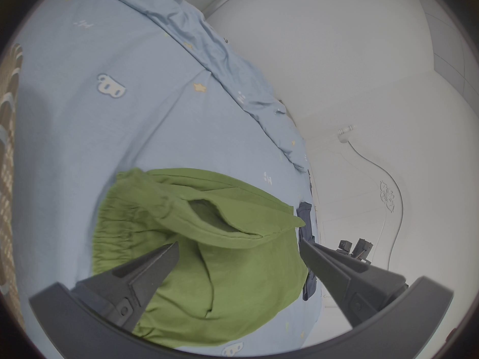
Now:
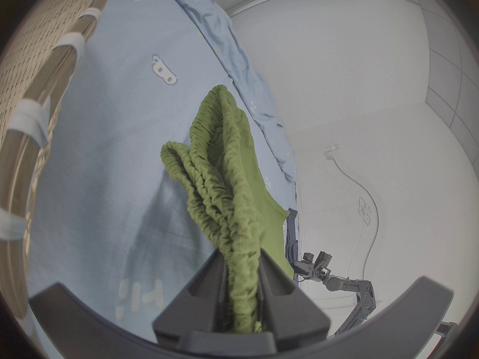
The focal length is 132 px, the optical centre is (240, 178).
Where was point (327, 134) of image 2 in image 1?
[338, 115]
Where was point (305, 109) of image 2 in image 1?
[311, 92]
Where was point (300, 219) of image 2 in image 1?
[317, 211]
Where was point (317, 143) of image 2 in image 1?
[328, 126]
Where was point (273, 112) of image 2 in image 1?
[269, 98]
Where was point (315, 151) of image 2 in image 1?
[327, 135]
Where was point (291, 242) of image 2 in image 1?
[306, 238]
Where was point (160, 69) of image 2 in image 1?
[106, 86]
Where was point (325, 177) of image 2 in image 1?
[341, 162]
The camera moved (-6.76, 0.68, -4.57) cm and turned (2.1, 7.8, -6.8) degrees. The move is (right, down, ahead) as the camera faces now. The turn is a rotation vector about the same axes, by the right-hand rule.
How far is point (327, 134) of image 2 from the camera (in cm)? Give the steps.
In image 1: (338, 115)
Lens distortion: too large to triangulate
Depth by eye ≈ 135.4 cm
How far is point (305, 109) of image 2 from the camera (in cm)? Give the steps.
In image 1: (311, 92)
Lens distortion: too large to triangulate
Depth by eye ≈ 139.8 cm
